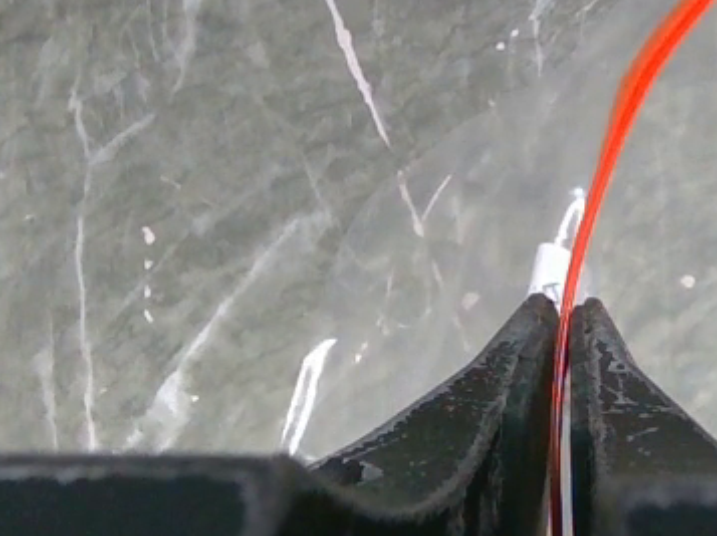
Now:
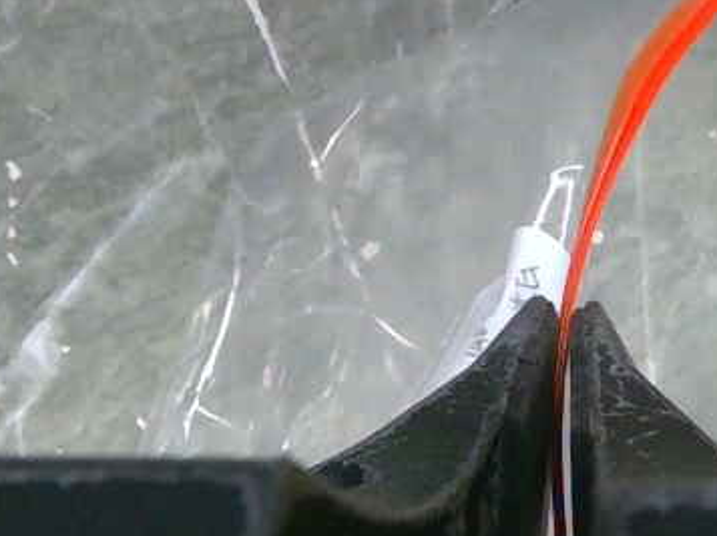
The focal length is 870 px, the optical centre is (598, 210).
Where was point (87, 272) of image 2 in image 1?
[212, 326]
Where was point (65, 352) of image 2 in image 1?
[194, 401]
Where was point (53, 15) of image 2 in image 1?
[181, 92]
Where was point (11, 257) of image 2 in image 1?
[147, 315]
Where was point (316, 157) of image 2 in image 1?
[417, 213]
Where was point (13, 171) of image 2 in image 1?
[148, 236]
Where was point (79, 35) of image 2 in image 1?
[204, 109]
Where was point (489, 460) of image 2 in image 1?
on the gripper
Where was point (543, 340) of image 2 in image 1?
on the gripper
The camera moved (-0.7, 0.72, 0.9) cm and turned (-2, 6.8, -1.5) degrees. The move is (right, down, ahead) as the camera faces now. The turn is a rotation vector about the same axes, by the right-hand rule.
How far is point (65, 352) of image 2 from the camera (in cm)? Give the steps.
Match in image 1: (194, 401)
Lens distortion: small
With the camera's turn undone = (194, 401) rotated by (2, -6.8, 1.5) degrees = (59, 368)
Parallax in y = 368 − 352 = 16 px
Pixels from centre = 368 − 210 = 158 px
Depth = (focal length × move down − pixels from centre × move ahead) / parallax = (870 × 0.72 − 158 × 0.9) / 16 = (626.4 − 142.2) / 16 = 484.2 / 16 = 30.3 cm
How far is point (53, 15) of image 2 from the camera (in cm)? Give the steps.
Match in image 1: (181, 92)
Lens distortion: too large to triangulate
Depth ≈ 31.1 cm
